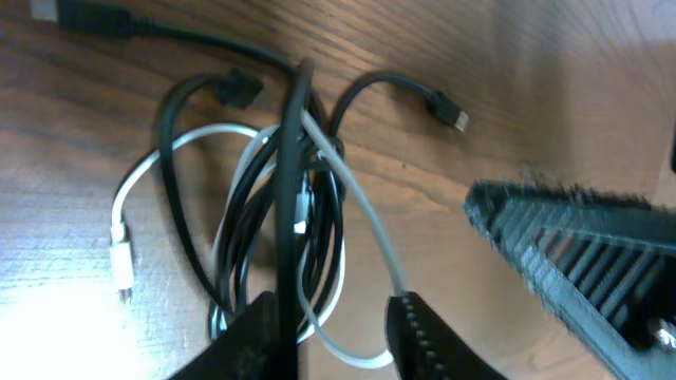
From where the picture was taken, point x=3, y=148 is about 11.5 cm away.
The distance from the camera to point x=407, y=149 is 23.1 cm.
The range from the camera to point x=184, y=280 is 15.9 cm.
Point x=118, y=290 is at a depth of 14.4 cm.
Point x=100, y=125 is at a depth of 13.0 cm.
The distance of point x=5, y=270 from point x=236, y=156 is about 9.3 cm.
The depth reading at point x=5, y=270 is 12.2 cm.
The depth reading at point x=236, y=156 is 16.3 cm.
